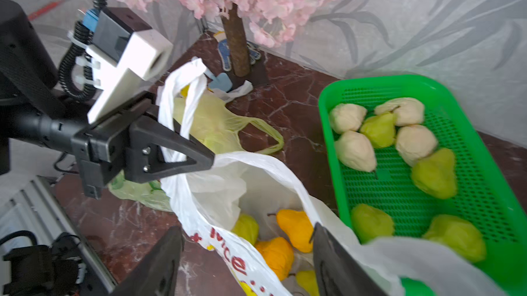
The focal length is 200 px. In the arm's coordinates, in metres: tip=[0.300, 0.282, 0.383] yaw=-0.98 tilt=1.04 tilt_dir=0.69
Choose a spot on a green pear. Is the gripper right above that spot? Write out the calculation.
Green pear: pixel (433, 177)
Going straight down, the gripper lands at: (274, 251)
Offset right in the image ≈ 0.305 m
Offset up in the image ≈ 0.113 m
Image right, in the arm's axes = (cos(yaw), sin(yaw)) = (cos(-0.98), sin(-0.98)) = (0.557, -0.830)
Image up, in the arm's axes = (-sin(yaw), cos(yaw)) = (0.830, 0.557)
Move = offset right · image right + offset up · image up = 0.305 · (0.557, -0.830) + 0.113 · (0.830, 0.557) = (0.264, -0.190) m
Goal = tip + move = (0.300, 0.282) + (0.264, -0.190) = (0.564, 0.092) m
Distance to move = √(0.264² + (-0.190)²) = 0.325 m
Lined up (within 0.02 m)? 0.325 ≥ 0.02, so no
